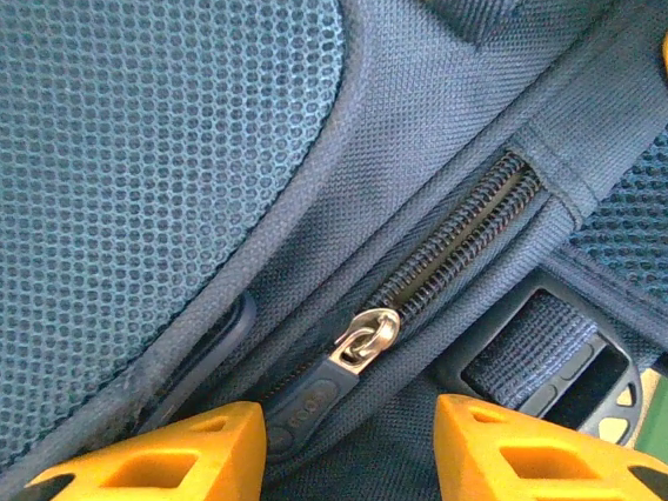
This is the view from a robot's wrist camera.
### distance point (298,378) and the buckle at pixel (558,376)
5.3 cm.

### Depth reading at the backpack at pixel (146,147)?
6.9 cm.

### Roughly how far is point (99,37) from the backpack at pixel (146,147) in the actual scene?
1.8 cm.

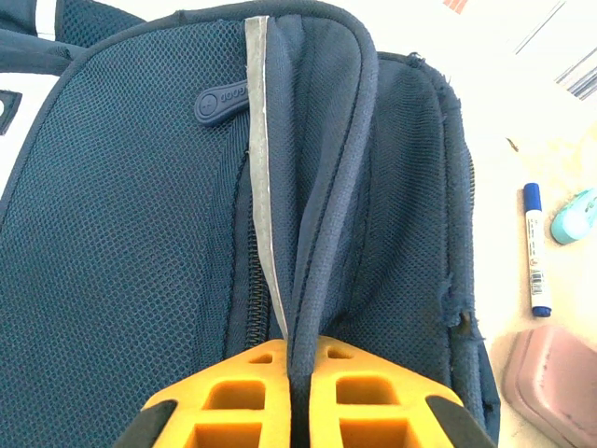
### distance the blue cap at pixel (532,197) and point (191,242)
36.1 cm.

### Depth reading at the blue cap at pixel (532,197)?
35.7 cm.

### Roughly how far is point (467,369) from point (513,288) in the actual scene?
28.4 cm.

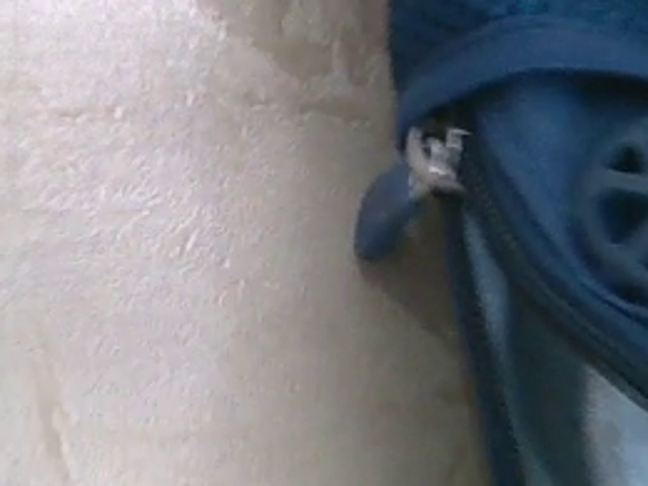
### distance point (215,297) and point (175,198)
1.7 cm.

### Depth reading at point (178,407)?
14.3 cm.

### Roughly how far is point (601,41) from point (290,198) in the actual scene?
5.9 cm.

